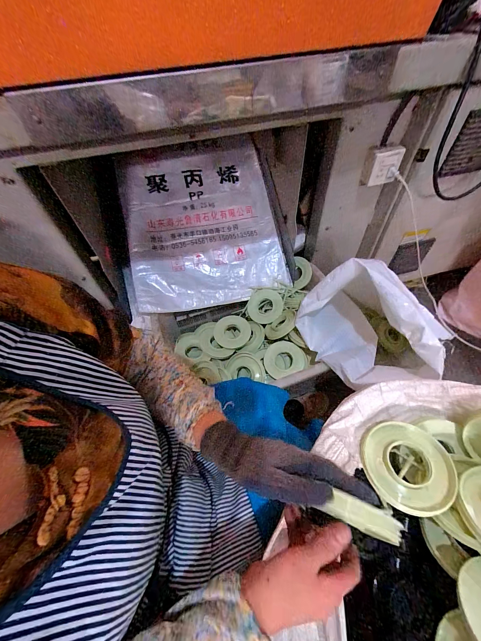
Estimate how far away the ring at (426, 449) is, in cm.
39.8
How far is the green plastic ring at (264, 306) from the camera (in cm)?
92.9
